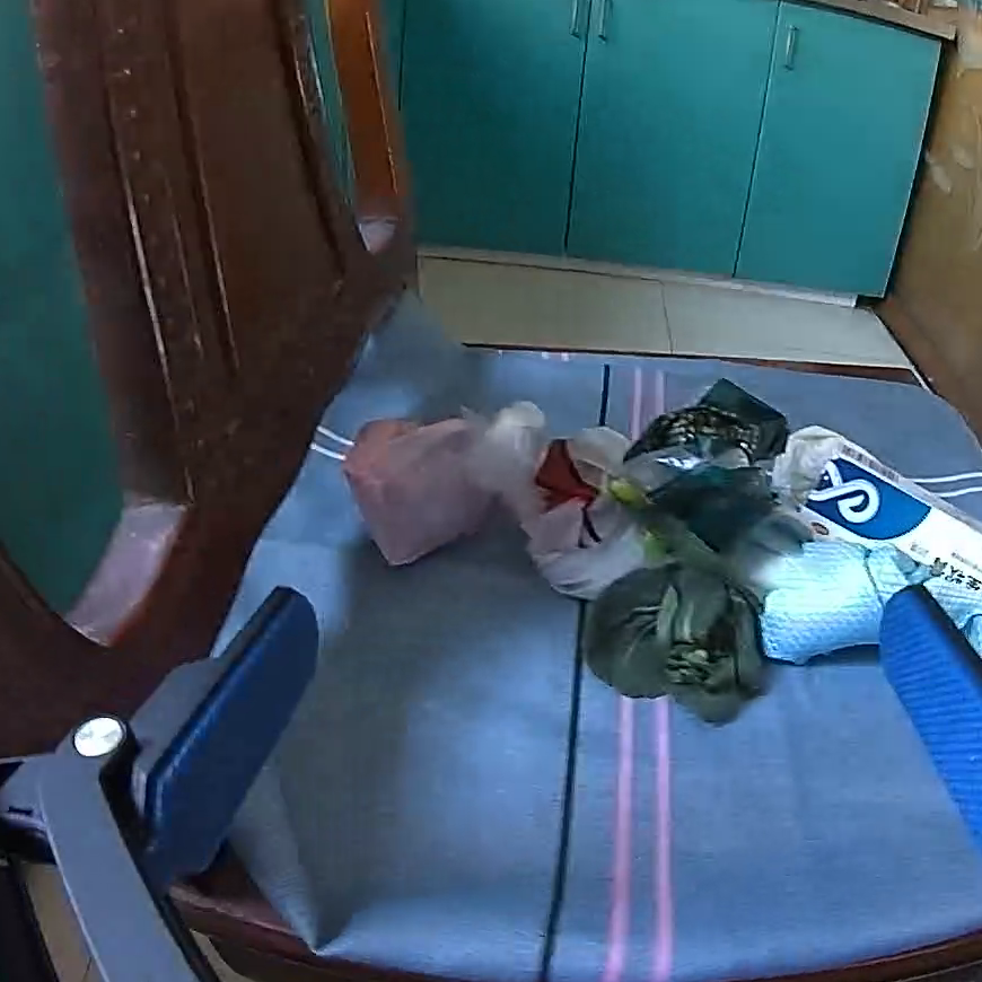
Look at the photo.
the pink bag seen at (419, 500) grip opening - 5.2 cm.
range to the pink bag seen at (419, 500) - 29.2 cm.
